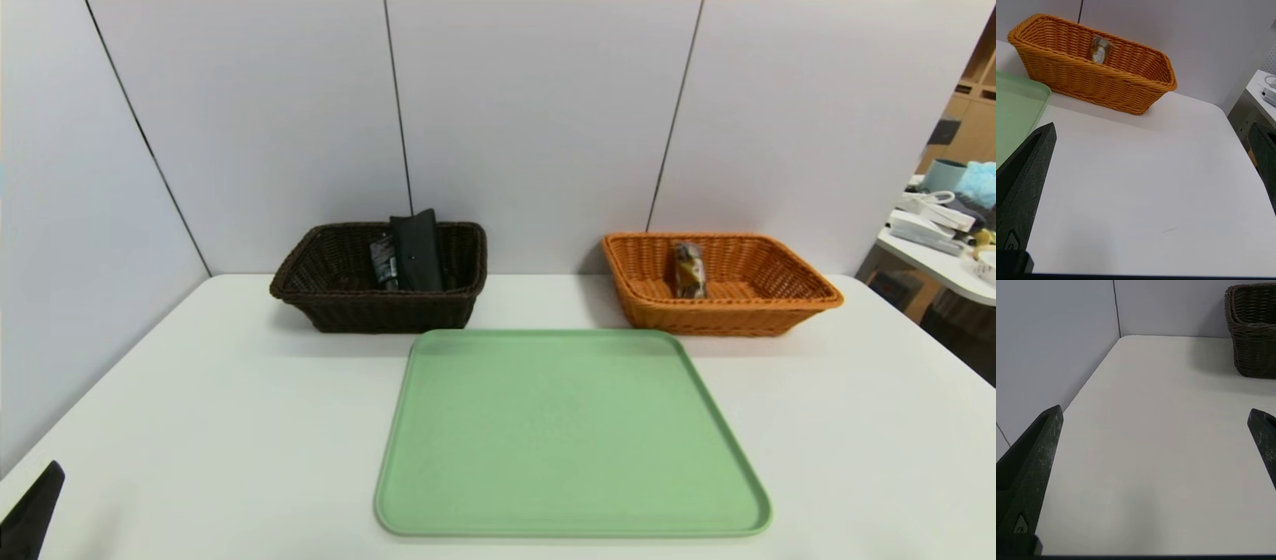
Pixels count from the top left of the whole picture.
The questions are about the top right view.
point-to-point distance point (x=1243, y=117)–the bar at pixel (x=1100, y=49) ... 70 cm
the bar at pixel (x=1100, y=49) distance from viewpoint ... 51 cm
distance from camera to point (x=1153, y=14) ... 54 cm
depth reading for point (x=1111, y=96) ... 47 cm
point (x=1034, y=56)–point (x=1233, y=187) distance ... 39 cm
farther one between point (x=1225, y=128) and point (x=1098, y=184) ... Point (x=1225, y=128)
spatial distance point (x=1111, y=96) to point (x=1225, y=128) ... 28 cm
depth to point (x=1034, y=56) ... 40 cm
